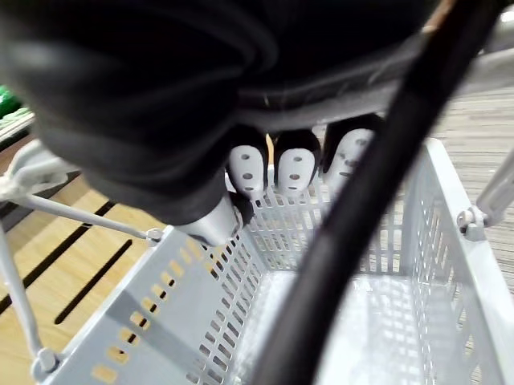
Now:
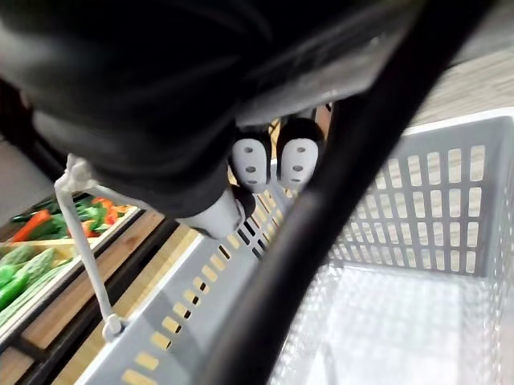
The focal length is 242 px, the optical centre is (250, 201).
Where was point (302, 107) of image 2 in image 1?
moved
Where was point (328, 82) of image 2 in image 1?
moved
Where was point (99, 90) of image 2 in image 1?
on the gripper
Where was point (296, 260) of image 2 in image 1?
on the gripper
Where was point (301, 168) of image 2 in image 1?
moved
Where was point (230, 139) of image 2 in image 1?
on the gripper
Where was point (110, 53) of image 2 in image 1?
on the gripper
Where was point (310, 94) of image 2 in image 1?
moved
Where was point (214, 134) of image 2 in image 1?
on the gripper
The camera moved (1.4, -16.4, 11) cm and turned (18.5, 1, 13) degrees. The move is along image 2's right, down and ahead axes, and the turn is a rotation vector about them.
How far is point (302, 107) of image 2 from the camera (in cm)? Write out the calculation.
In image 1: it moved, so can't triangulate
Depth ~ 6.6 cm
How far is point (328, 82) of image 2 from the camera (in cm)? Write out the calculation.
In image 1: it moved, so can't triangulate
Depth ~ 6.2 cm
